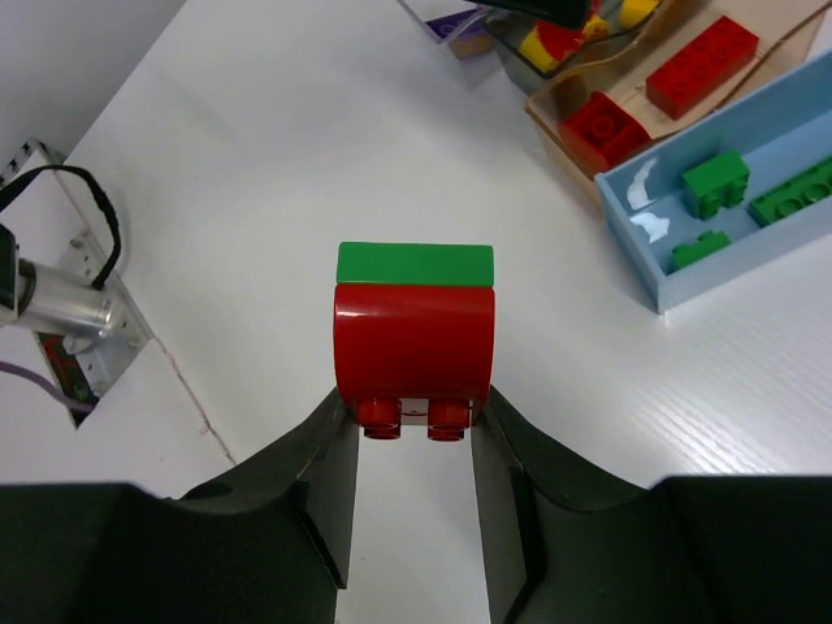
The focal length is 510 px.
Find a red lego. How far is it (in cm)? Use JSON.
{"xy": [723, 48], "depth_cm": 33.4}
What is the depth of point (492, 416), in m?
0.11
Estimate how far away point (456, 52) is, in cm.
39.9
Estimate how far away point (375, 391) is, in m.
0.10
